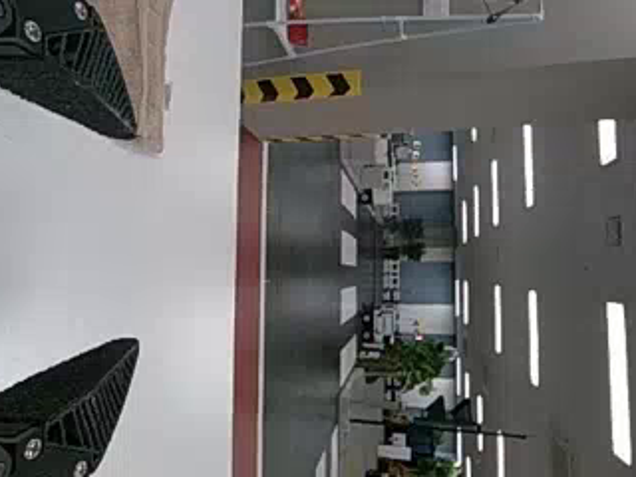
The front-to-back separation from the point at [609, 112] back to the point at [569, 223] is 7.2 feet.
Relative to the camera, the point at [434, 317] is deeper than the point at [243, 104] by 25.0 feet.
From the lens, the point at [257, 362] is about 9.9 feet away.
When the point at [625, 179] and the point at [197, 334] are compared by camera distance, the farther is the point at [625, 179].
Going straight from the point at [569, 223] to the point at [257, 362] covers 12.0 feet.
